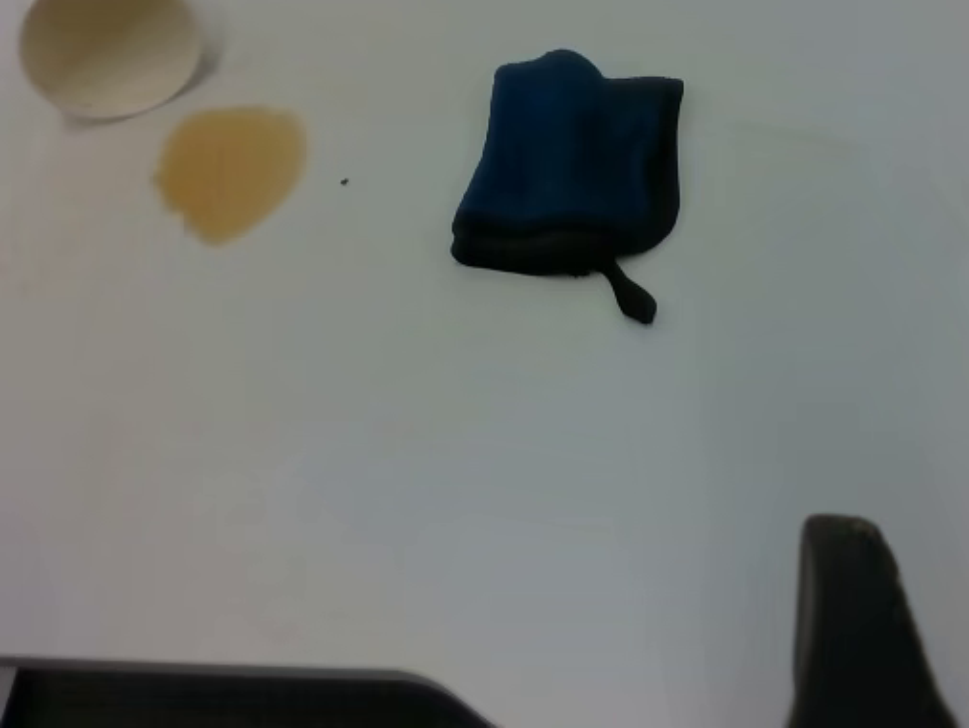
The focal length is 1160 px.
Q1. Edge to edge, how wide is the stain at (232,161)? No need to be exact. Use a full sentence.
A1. To grasp the stain at (232,161), the gripper must open about 0.08 meters.

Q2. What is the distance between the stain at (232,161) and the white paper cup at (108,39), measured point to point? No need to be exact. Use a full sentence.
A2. The vector from the stain at (232,161) to the white paper cup at (108,39) has a length of 0.09 meters.

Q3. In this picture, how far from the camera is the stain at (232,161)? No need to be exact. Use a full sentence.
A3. The stain at (232,161) lies at roughly 0.61 meters from the camera.

